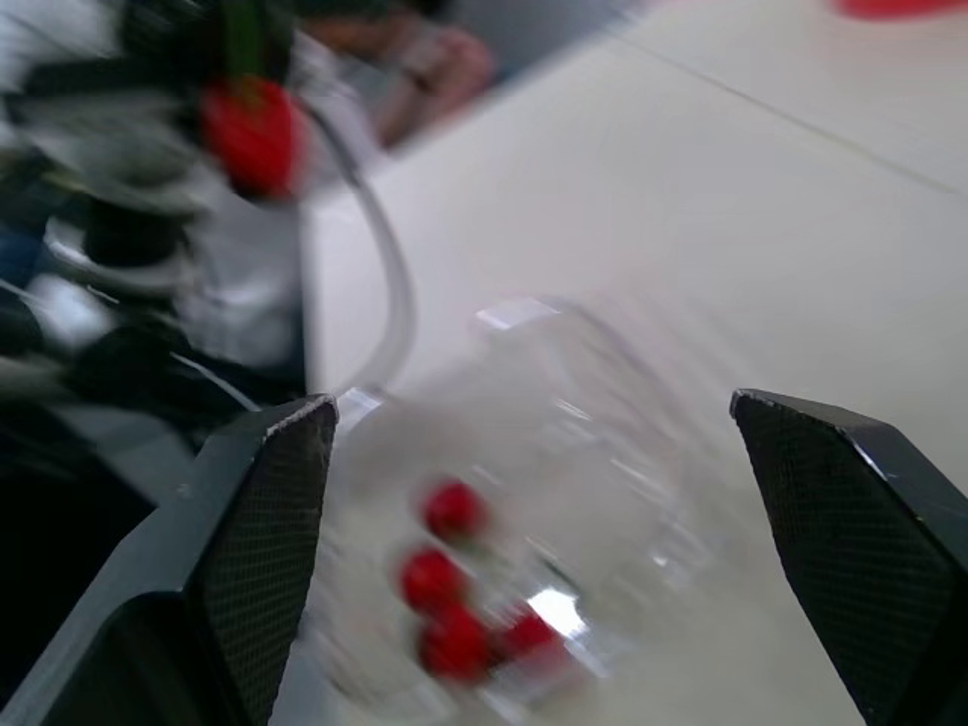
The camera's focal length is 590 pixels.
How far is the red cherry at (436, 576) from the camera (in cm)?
26.1
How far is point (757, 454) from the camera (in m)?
0.10
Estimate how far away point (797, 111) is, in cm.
39.9
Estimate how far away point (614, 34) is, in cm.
60.1
